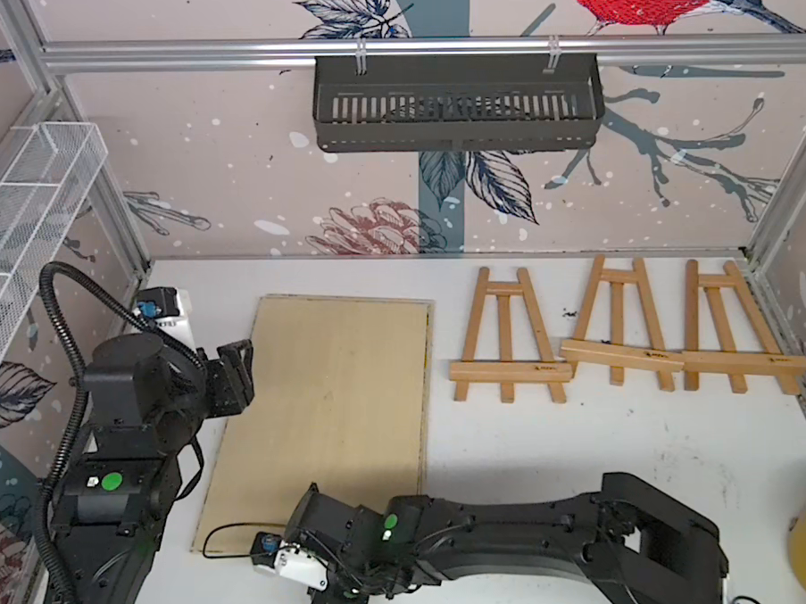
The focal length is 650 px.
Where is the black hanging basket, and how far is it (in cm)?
(359, 109), 95.3 cm
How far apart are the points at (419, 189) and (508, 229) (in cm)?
19.3
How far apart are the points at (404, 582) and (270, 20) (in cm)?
77.2
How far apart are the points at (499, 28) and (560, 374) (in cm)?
52.8
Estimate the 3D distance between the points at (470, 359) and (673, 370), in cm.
32.5
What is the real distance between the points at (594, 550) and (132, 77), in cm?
94.4
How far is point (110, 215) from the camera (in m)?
1.158
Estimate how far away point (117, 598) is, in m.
0.466
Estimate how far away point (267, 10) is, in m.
0.914
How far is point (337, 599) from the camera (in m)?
0.735
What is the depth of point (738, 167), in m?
1.124
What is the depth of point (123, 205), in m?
1.180
